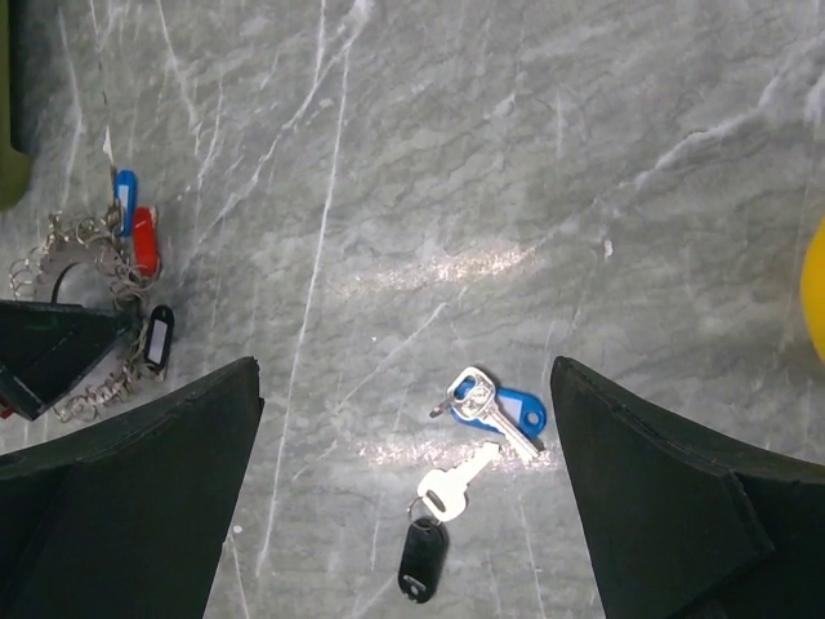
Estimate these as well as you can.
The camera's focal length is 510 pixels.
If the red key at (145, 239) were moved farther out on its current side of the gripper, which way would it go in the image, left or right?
left
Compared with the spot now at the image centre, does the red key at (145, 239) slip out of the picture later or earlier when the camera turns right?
earlier
